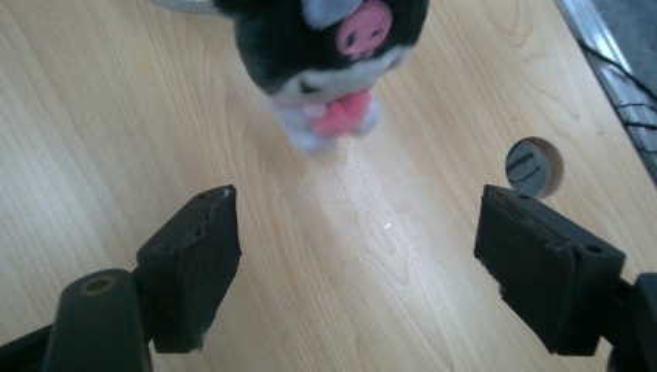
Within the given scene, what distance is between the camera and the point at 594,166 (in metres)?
0.27

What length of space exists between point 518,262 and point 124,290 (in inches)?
3.39

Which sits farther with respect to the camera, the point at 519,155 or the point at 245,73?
the point at 519,155

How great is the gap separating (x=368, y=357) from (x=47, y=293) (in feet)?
0.73

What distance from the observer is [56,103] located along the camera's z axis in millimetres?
230

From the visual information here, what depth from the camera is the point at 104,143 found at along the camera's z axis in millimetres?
232

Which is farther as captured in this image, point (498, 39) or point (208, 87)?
point (498, 39)

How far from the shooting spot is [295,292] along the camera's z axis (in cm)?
23.8

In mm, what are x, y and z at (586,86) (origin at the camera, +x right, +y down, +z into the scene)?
(212, -82, 272)

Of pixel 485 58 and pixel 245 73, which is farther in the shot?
pixel 485 58

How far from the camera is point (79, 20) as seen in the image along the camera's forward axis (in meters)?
0.23

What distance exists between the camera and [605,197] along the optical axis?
0.27 meters

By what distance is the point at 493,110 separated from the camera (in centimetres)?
26.3

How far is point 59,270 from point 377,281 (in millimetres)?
218

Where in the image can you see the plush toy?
(329,42)

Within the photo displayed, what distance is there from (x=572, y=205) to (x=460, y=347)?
143 millimetres

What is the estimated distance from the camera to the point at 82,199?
22.9 centimetres

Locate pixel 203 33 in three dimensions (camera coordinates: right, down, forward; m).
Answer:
(-0.089, -0.111, 0.242)
